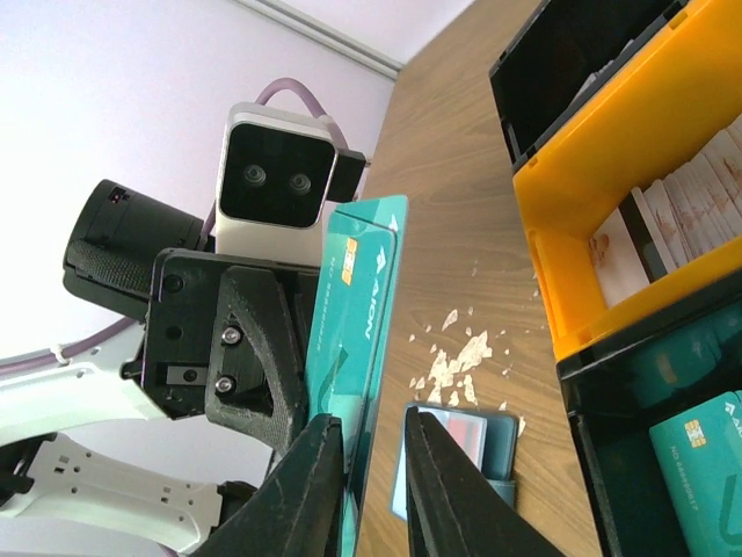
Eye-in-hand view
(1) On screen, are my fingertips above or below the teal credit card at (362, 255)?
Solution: In the camera image, the fingertips are below the teal credit card at (362, 255).
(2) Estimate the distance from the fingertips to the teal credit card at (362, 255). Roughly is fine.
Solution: 0.04 meters in a straight line.
